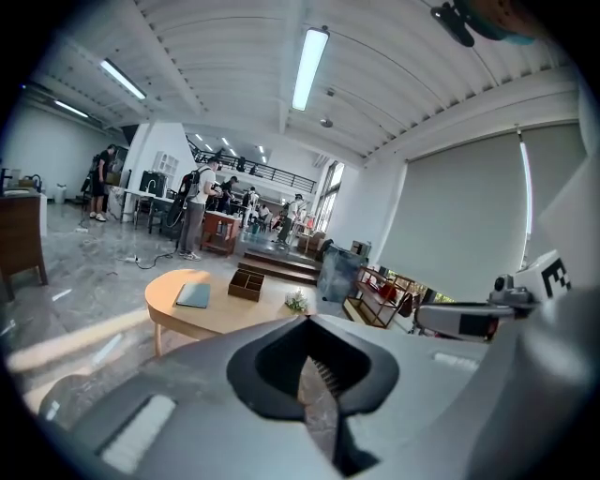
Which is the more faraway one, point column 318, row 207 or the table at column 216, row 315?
It's point column 318, row 207.
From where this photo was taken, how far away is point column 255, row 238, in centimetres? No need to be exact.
Around 378cm.
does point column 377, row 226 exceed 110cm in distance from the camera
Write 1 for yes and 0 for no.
1
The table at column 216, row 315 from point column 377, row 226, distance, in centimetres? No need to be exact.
Roughly 224cm.
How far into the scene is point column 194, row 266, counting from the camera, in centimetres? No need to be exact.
Approximately 169cm.
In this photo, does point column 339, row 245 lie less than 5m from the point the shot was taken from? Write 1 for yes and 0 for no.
1
